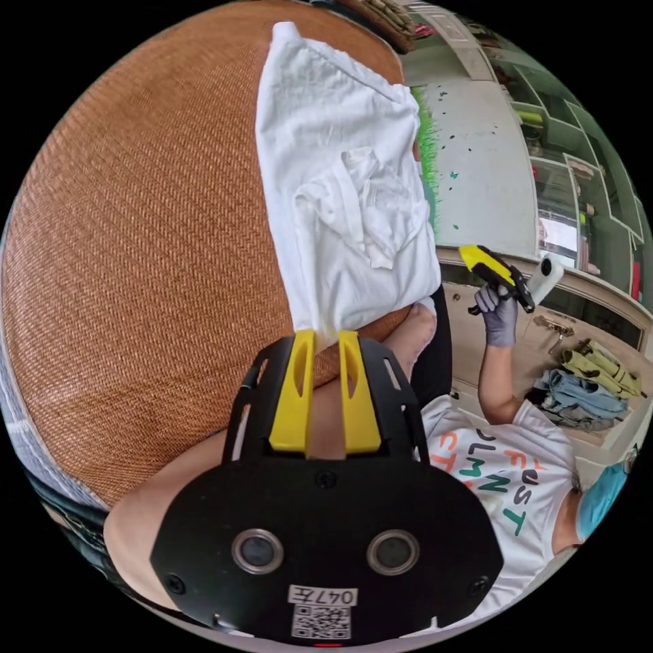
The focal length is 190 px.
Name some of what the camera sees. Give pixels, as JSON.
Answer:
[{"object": "orange woven bed mat", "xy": [136, 238]}]

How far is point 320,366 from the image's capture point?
35.2 centimetres

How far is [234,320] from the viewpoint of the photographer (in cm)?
23.7

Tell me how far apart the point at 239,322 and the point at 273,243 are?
0.12m

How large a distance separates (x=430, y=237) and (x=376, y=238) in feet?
0.83

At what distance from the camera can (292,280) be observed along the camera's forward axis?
0.868ft

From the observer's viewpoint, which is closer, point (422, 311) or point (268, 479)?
point (268, 479)

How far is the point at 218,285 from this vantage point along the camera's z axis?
212mm

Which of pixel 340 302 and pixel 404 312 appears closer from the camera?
pixel 340 302

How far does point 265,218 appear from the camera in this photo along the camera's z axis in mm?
227

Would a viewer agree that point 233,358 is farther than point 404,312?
No

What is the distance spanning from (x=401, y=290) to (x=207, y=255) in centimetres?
37.8

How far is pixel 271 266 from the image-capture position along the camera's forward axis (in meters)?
0.25

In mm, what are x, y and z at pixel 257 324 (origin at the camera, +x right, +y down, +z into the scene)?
(-102, -13, 259)

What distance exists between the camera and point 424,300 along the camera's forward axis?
53.1 centimetres

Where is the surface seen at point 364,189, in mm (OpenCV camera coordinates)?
(64, -260, 286)

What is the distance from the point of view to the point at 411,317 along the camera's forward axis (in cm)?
52.3

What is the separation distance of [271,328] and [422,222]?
0.45 metres
